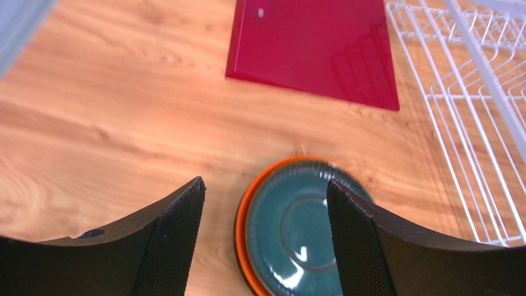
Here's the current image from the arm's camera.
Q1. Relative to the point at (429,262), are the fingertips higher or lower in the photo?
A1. Higher.

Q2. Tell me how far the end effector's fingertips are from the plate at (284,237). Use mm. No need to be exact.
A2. 121 millimetres.

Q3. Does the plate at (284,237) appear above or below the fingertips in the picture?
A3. Below.

